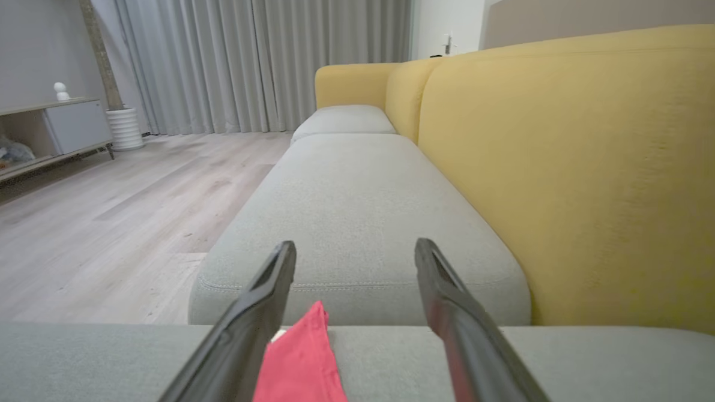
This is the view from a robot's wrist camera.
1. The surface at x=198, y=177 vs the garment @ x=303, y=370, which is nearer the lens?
The garment @ x=303, y=370, it seems.
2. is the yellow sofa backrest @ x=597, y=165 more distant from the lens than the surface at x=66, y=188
No.
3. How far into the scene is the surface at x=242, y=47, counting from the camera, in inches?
Maybe 126.9 in.
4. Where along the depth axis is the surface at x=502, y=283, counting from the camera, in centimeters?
I'd estimate 45.5 cm.
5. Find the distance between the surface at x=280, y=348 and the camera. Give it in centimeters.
I'd say 27.2 cm.
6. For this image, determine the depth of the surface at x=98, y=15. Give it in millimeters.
Estimated at 2766 mm.
